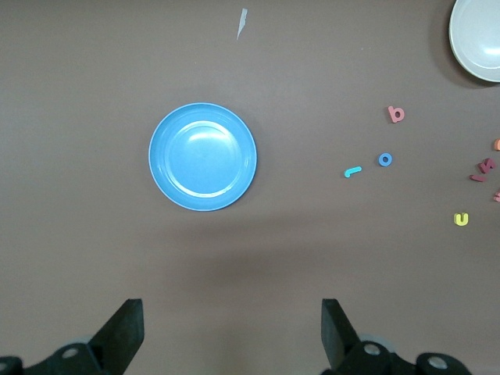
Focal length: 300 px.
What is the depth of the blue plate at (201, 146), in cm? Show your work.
Real size: about 19.6 cm
Opposite edges: (203, 103), (203, 210)
Apparent size = 210 - 103 = 107 px
Depth = focal length * real size / apparent size = 300 * 19.6 / 107 = 55.0 cm
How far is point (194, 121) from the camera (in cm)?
56.3
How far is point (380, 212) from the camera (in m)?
0.592
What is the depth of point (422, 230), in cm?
59.7
